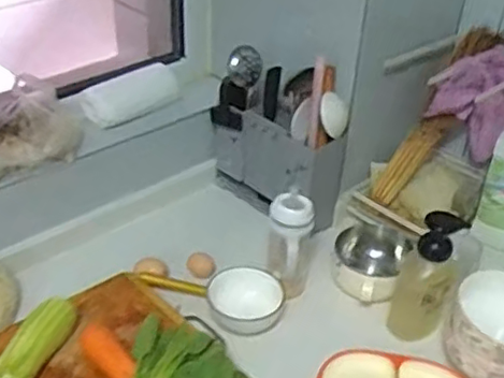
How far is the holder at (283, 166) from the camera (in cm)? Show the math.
Edge pixels: (213, 150), (340, 186)
Real span: about 24.1 cm
Span in the image = sqrt((340 - 213)^2 + (186 - 150)^2) = 132 px
Focal length: about 640 px
Distance from the camera = focal length * real span / span in the image = 640 * 24.1 / 132 = 116.8 cm
